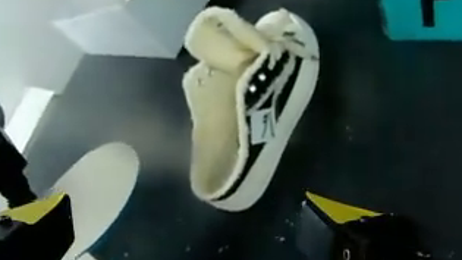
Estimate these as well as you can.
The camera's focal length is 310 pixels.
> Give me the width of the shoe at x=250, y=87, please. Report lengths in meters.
About 0.131 meters
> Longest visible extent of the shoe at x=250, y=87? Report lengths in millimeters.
About 192 millimeters
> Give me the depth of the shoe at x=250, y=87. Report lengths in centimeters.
About 29.4 centimeters
